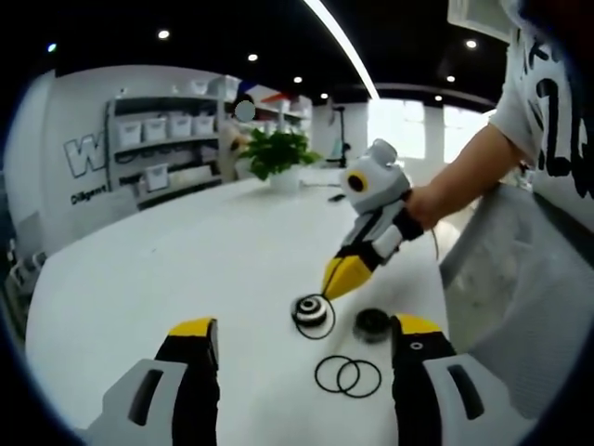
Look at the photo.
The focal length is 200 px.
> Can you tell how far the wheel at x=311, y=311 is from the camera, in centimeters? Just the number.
21.2
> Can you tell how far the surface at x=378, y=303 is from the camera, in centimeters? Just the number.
23.9
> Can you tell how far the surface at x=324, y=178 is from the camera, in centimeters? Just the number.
125.3
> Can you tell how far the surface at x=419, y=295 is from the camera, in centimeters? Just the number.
24.2
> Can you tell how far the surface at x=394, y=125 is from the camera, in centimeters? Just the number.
417.9
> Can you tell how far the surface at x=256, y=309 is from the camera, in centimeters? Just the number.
23.8
